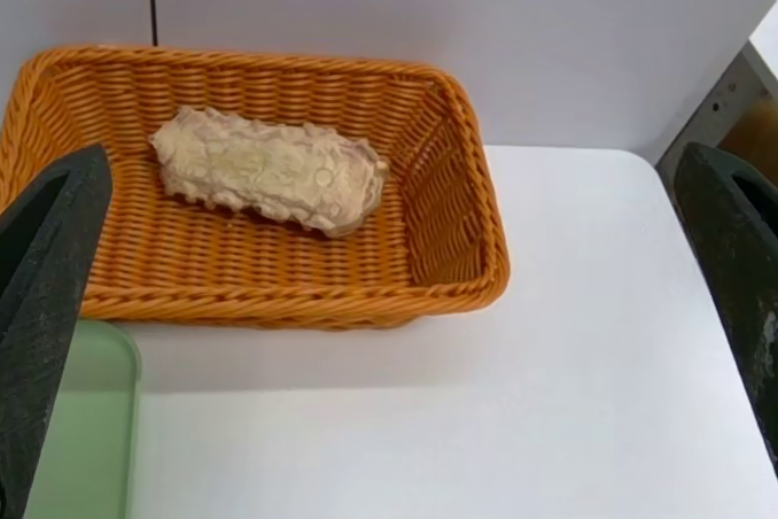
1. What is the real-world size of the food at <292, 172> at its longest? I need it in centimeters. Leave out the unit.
15.8
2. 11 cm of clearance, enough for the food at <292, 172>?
yes
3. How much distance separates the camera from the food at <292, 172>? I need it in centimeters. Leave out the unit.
48.7
